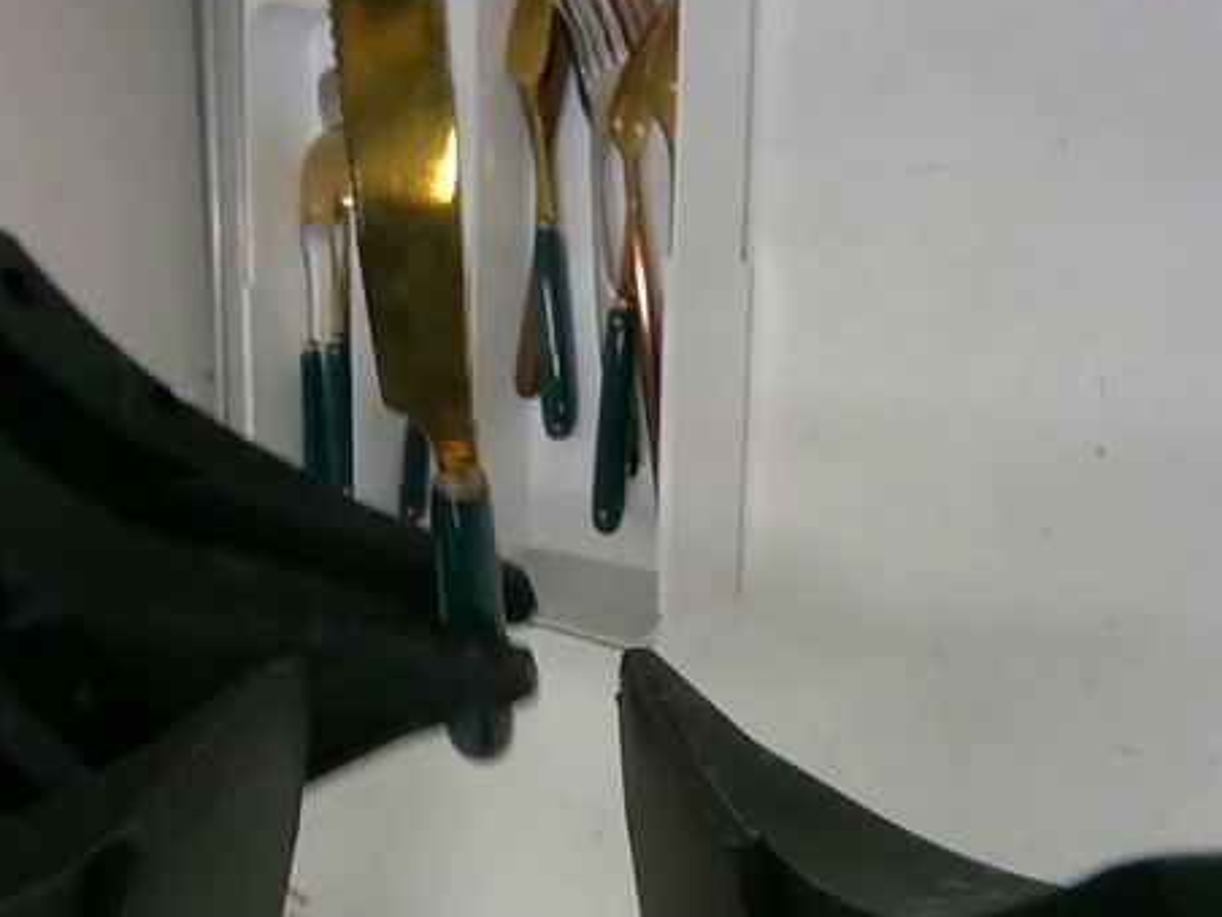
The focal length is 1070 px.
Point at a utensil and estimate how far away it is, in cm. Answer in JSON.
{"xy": [406, 60], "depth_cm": 14.8}
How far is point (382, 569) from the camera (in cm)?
20.3
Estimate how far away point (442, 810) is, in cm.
52.7
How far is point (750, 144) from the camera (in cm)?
35.8
